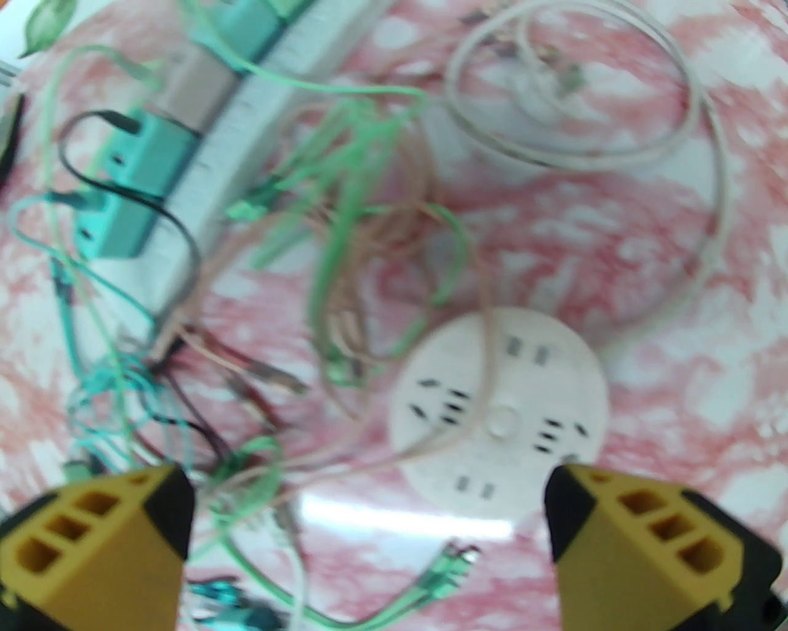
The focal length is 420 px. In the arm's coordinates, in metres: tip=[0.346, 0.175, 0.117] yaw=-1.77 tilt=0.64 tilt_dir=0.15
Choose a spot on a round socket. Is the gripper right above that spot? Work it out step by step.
Round socket: pixel (498, 406)
Going straight down, the gripper lands at: (425, 433)
Error right in the image ≈ 0.032 m
Error up in the image ≈ 0.012 m
Image right, in the arm's axes = (cos(yaw), sin(yaw)) = (cos(-1.77), sin(-1.77)) = (-0.198, -0.980)
Image up, in the arm's axes = (-sin(yaw), cos(yaw)) = (0.980, -0.198)
Move = error right · image right + error up · image up = 0.032 · (-0.198, -0.980) + 0.012 · (0.980, -0.198) = (0.005, -0.034) m
Target = tip + move = (0.346, 0.175) + (0.005, -0.034) = (0.351, 0.141) m
Length of the move = √(0.005² + (-0.034)²) = 0.034 m
Lined up (within 0.02 m)? 0.034 ≥ 0.02, so no
